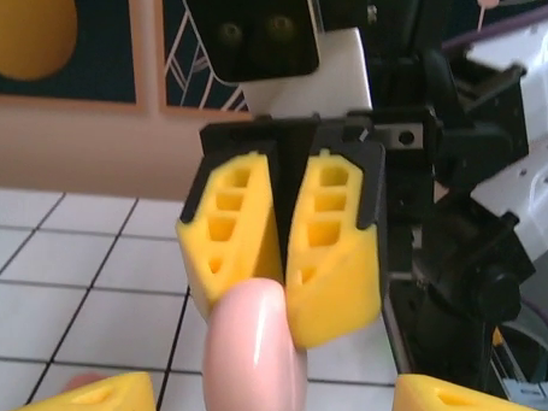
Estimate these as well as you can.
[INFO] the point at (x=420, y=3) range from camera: 238 millimetres
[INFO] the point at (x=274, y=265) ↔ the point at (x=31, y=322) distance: 352 millimetres
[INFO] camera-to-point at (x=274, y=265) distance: 173 millimetres
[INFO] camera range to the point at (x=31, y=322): 431 millimetres
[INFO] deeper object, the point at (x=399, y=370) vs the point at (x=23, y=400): the point at (x=399, y=370)
